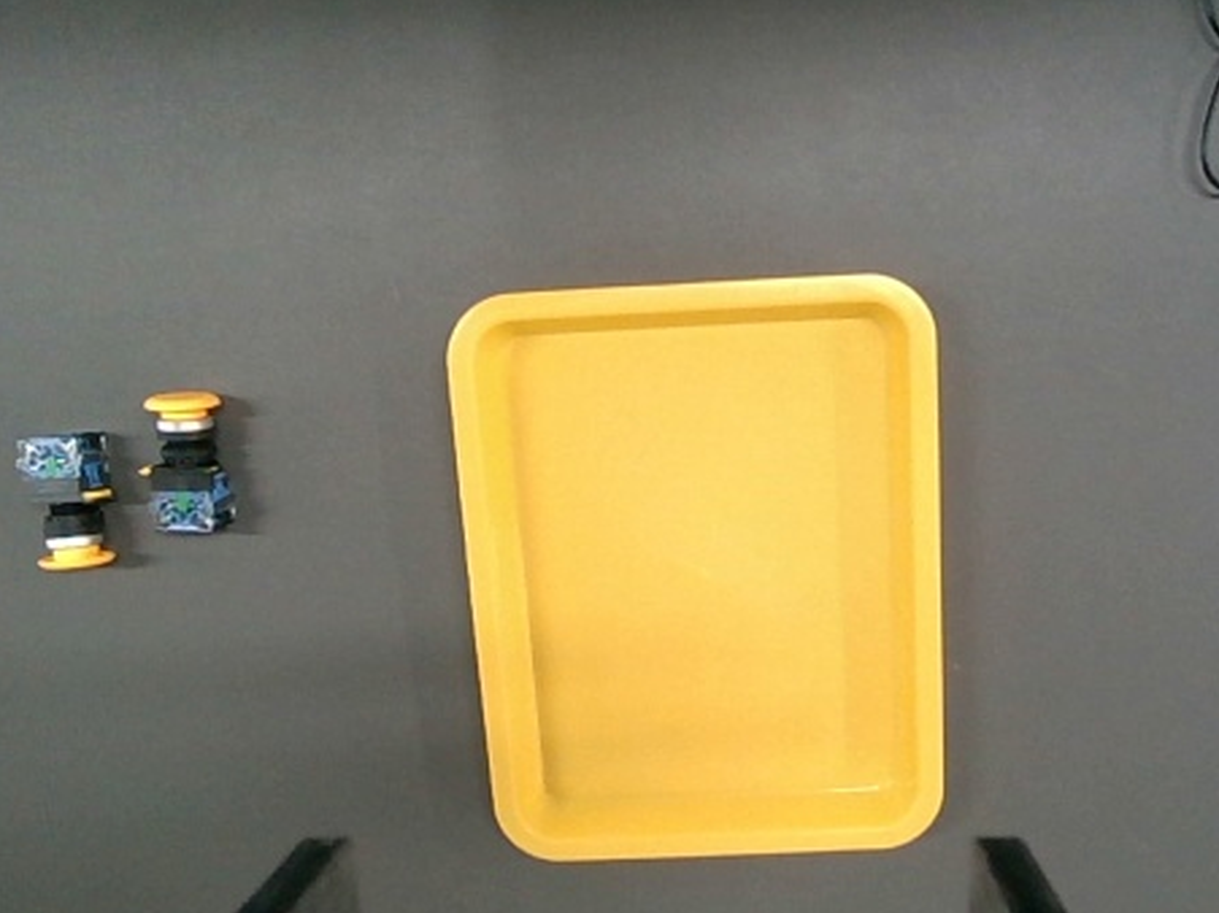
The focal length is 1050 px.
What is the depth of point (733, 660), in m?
0.629
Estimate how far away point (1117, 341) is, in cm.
58.8
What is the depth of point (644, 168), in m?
0.579
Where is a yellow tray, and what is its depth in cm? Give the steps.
Pixel: (701, 563)
Edge pixels: (689, 283), (711, 856)
Apparent size = √((711 − 689)² + (856 − 283)²) = 573 px
True size ≈ 33.7 cm
Depth = focal length × true size / apparent size = 1050 × 33.7 / 573 = 61.8 cm
